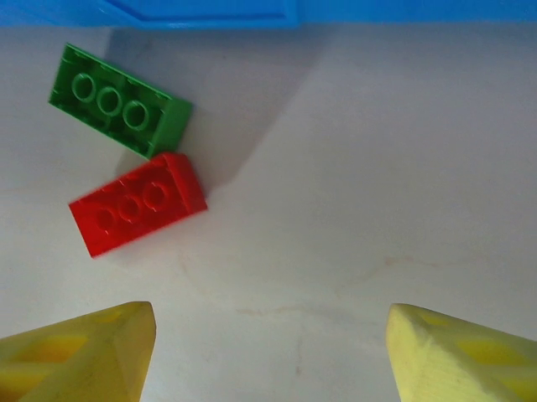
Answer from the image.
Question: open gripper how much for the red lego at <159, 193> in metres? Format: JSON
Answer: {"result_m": 0.030}

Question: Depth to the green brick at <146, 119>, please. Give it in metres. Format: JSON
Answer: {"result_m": 0.152}

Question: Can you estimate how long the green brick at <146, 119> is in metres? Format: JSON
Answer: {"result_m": 0.067}

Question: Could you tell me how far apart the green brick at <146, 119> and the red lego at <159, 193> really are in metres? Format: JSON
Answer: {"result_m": 0.035}

